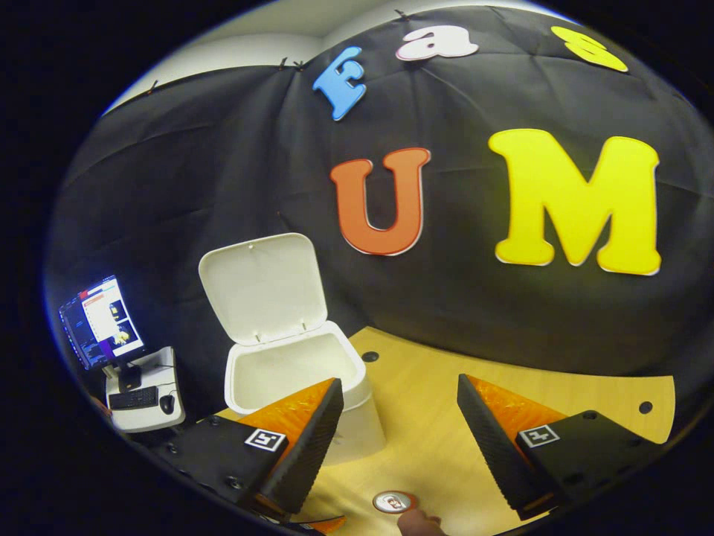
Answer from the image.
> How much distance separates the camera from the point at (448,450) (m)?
0.298 metres
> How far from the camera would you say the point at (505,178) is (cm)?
36.2 centimetres
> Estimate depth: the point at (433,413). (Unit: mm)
405 millimetres
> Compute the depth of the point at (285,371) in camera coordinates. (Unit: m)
0.406 metres
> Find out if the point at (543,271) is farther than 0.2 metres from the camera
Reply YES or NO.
YES
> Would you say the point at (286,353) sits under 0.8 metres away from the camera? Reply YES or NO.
YES
